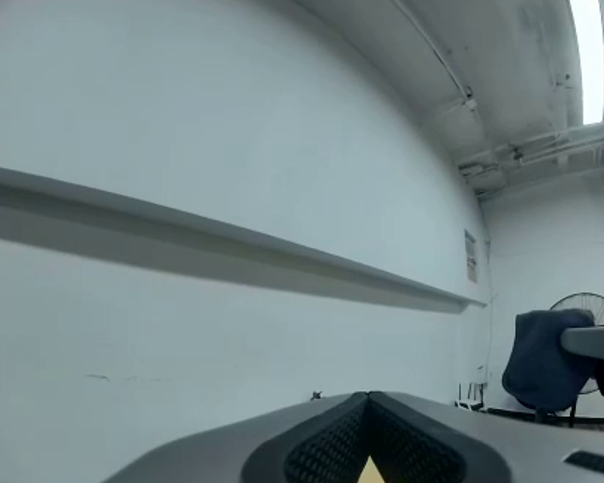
> Camera-to-pixel [495, 180] range? Give it in cm. Reply in plain English.
From the viewpoint of this photo, pixel [495, 180] is 217.5 cm away.
> what is distance of pixel [330, 312] to the camera
Give it in cm. Reply in plain English.
The depth of pixel [330, 312] is 102.4 cm.
> Tell me which of pixel [415, 378] and pixel [300, 387] sits nearer to the lens. Reply in plain English.
Between pixel [415, 378] and pixel [300, 387], the one closer to the camera is pixel [300, 387].
> What's the distance to pixel [516, 98] from the camera position? Give it in cm. Reply in plain English.
In camera coordinates, pixel [516, 98] has a depth of 129.9 cm.
